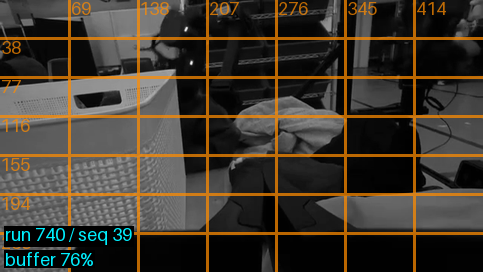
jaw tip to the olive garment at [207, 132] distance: 423 mm.
